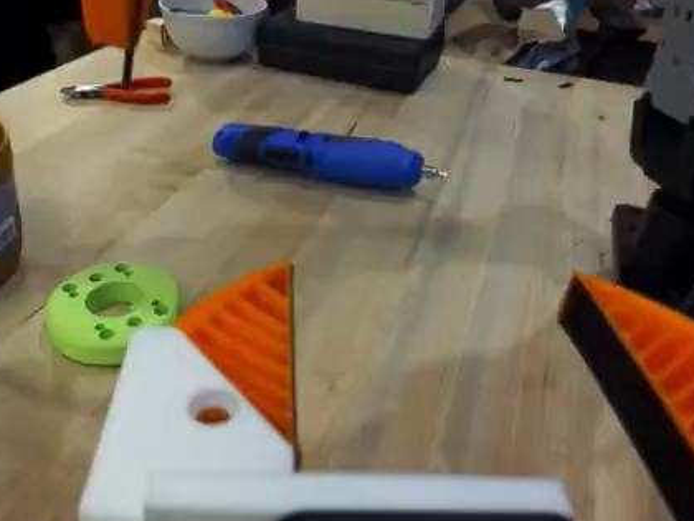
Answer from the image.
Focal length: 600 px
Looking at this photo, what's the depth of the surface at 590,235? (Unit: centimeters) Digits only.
55.9
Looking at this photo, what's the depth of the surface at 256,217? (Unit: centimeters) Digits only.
52.5
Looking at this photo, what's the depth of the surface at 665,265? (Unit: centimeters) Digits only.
45.9
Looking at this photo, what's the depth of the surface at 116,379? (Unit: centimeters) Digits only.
36.0
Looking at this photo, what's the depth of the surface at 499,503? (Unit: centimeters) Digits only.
10.4
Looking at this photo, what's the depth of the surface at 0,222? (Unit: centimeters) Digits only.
39.2
